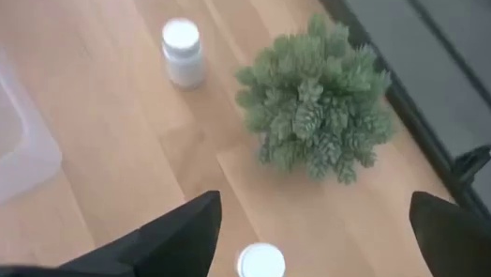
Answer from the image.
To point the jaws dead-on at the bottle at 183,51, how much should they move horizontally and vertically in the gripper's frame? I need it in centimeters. 11.1 centimeters to the left, then 4.7 centimeters up.
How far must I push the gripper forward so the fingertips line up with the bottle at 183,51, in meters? ~0.221 meters.
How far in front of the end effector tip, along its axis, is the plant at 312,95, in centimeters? ~14.3 centimeters.
